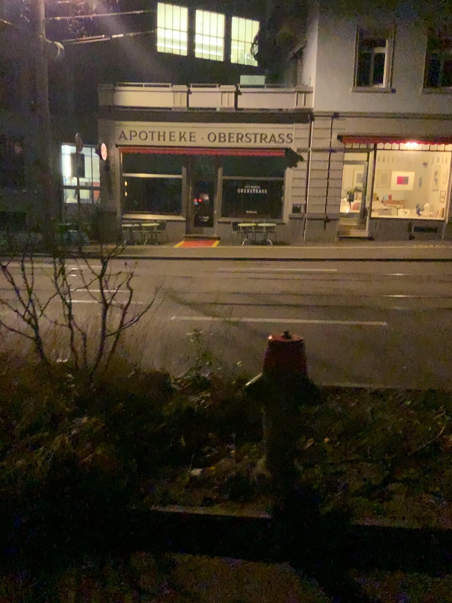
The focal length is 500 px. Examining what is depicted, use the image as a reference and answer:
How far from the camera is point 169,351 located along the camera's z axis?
11.4 ft

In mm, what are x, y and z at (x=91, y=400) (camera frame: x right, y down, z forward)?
(-799, 633, 3012)

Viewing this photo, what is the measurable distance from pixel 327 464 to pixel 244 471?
0.44m

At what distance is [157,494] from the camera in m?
2.44

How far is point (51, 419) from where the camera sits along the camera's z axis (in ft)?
9.57

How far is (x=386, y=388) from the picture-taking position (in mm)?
3525

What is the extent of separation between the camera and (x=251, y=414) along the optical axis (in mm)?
2961

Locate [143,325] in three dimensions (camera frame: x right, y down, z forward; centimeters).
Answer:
(-57, 21, 353)

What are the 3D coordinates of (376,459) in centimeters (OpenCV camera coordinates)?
(82, 89, 270)

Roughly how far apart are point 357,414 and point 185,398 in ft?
3.61

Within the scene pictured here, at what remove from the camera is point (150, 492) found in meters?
2.45

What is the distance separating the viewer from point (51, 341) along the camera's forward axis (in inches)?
132

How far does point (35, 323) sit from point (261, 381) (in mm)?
1437

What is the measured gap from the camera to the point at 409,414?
3143mm

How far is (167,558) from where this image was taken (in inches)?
84.1
